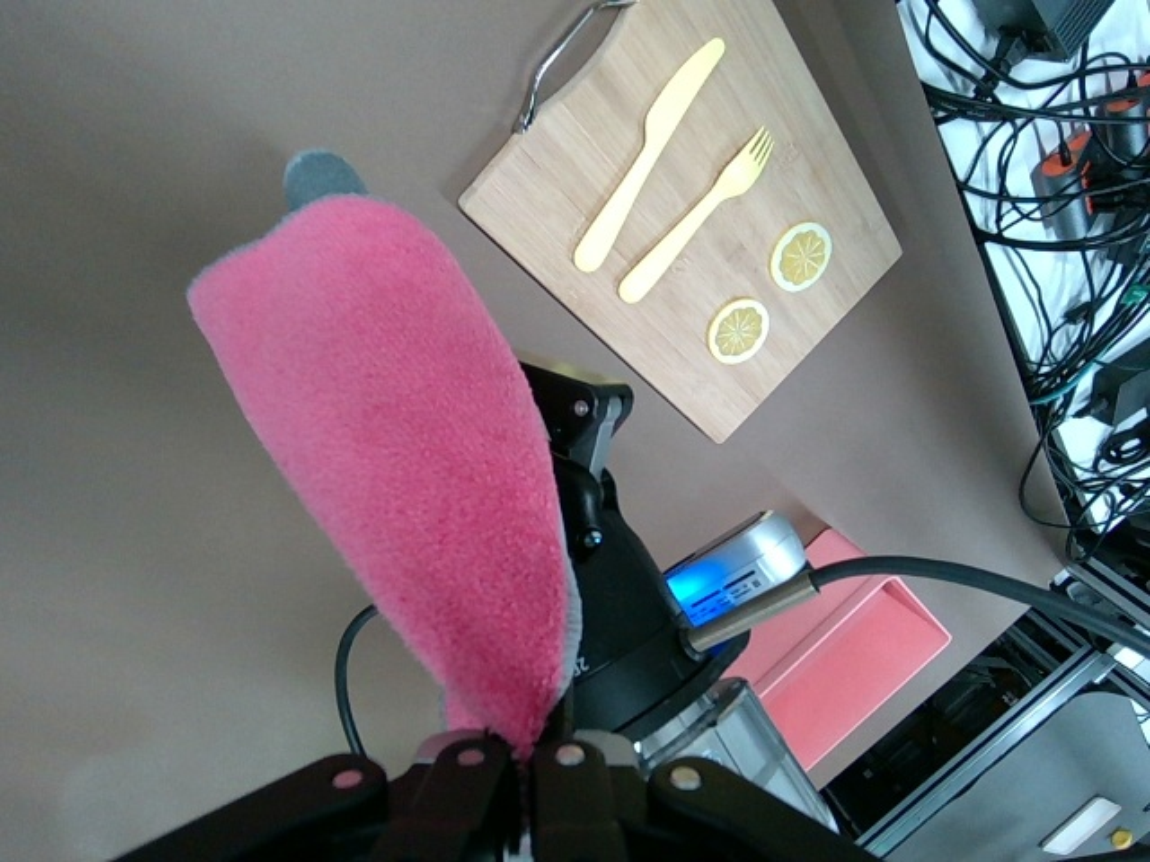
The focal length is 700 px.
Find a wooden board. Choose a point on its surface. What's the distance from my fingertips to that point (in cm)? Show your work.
Where the fingertips would meet: at (537, 701), depth ≈ 16.4 cm
Wooden board: at (548, 180), depth ≈ 45.0 cm
Ahead = object depth - fingertip depth = 45.0 - 16.4 = 28.6 cm
Right of the fingertips ≈ -1.0 cm
Down from the fingertips ≈ -22.9 cm
Distance = √(ahead² + right² + down²) = √(28.6² + (-1.0)² + (-22.9)²) = 36.7 cm
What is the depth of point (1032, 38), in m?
0.530
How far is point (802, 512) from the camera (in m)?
0.763
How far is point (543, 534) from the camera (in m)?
0.133
